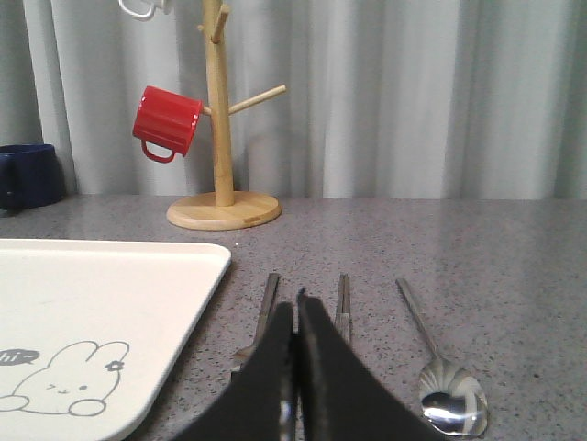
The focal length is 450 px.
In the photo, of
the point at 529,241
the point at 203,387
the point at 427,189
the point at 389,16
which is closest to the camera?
the point at 203,387

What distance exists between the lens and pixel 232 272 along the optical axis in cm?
42.8

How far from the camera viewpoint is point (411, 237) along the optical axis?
514 millimetres

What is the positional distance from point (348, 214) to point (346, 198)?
7.6 cm

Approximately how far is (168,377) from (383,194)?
47.3 cm

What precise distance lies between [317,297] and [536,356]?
0.530 ft

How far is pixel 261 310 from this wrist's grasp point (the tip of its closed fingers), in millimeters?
248

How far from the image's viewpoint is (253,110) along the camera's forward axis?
653 millimetres

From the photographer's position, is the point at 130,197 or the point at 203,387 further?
the point at 130,197

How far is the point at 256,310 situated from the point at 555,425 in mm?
208

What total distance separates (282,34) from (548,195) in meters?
0.444

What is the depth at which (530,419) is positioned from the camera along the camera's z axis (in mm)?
247

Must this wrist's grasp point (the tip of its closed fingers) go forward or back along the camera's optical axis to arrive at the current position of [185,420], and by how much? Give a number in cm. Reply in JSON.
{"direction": "forward", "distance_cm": 13.2}

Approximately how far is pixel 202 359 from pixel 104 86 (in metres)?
0.514

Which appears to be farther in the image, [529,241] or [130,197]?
[130,197]

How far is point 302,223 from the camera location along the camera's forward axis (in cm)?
56.2

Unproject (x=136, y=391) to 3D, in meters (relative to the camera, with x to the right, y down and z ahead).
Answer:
(-0.091, 0.107, 0.269)

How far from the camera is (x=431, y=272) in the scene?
1.397ft

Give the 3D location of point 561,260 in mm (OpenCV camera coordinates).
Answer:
(269, 50, 452)

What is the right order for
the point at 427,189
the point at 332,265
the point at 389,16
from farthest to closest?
1. the point at 427,189
2. the point at 389,16
3. the point at 332,265

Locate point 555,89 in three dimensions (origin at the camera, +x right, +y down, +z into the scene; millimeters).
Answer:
(354, -161, 610)

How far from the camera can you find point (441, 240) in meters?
0.507

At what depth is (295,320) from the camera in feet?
0.885

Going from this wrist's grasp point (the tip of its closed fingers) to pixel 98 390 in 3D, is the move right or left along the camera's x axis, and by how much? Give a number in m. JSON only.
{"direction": "left", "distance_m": 0.117}

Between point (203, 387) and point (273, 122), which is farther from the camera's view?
point (273, 122)

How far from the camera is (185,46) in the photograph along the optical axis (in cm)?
63.1

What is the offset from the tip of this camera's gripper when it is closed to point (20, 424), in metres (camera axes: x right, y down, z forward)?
(-0.148, 0.083, 0.127)
